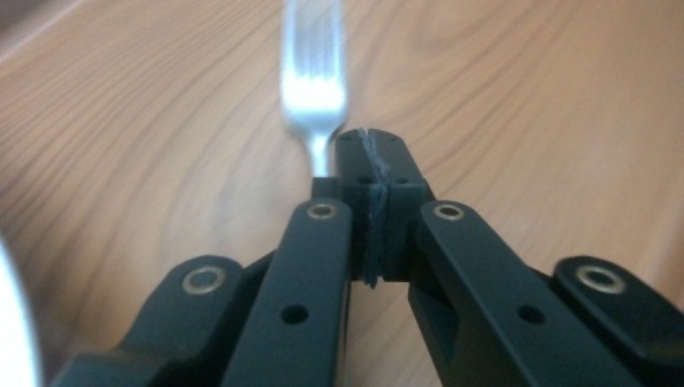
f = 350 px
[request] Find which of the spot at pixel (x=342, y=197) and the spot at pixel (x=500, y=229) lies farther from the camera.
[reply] Between the spot at pixel (x=500, y=229) and the spot at pixel (x=342, y=197), the one that lies farther from the camera is the spot at pixel (x=500, y=229).
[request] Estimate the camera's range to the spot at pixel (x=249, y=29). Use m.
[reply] Looking through the camera, the spot at pixel (x=249, y=29) is about 0.141 m away.
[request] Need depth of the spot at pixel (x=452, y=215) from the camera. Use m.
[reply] The spot at pixel (x=452, y=215) has a depth from the camera of 0.080 m.
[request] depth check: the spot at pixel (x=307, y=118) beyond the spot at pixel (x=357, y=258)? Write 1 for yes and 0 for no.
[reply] 1
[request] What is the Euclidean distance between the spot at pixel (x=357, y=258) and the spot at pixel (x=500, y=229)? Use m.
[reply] The spot at pixel (x=357, y=258) and the spot at pixel (x=500, y=229) are 0.079 m apart.
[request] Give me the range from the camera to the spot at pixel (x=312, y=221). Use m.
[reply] From the lens, the spot at pixel (x=312, y=221) is about 0.075 m away.
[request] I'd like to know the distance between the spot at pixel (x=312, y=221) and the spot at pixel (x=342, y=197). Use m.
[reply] The estimated distance from the spot at pixel (x=342, y=197) to the spot at pixel (x=312, y=221) is 0.013 m.
